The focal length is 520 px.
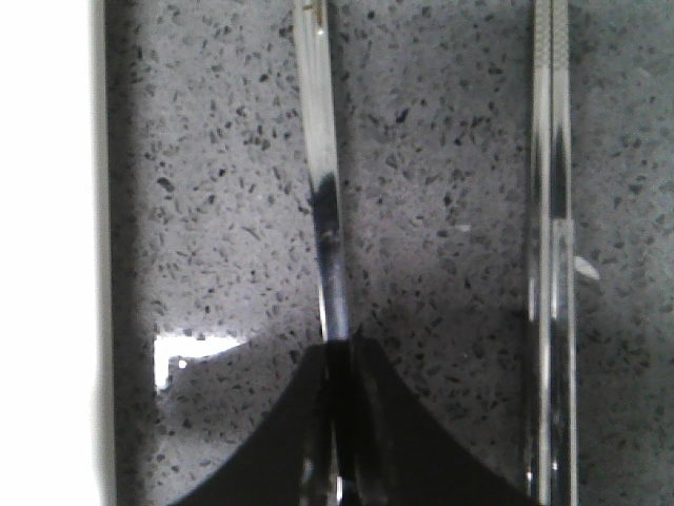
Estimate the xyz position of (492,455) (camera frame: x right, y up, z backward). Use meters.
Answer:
(0.039, -0.053, -0.129)

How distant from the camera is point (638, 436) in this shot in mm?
127

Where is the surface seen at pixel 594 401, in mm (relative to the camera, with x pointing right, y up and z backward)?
(63, -39, -127)

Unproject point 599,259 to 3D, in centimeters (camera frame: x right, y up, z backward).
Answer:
(6.4, -0.5, -12.6)

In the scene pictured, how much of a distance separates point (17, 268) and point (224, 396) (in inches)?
2.44

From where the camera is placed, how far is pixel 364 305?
12.9 cm

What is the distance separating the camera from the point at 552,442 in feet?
0.416

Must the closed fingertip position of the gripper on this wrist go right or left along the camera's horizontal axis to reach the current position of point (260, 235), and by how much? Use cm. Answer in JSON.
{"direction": "left", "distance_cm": 2.1}

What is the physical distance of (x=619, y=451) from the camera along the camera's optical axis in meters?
0.127

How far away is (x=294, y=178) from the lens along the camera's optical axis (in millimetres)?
130

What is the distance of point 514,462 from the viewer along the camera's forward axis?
0.128 m

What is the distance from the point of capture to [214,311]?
0.132 m

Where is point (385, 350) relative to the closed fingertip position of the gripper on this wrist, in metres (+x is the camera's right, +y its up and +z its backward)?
(0.010, 0.005, -0.013)

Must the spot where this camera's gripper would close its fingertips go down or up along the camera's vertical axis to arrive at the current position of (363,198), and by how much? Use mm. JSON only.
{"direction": "up", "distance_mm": 42}

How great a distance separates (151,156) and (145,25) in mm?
33

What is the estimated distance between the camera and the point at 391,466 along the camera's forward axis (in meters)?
0.071

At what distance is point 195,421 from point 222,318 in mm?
27

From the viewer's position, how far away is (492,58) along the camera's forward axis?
12.7cm

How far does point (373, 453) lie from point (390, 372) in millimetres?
14

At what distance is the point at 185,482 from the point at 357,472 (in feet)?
0.169

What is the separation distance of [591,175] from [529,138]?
0.017 m

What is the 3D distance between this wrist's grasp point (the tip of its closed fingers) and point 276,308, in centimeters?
2.7
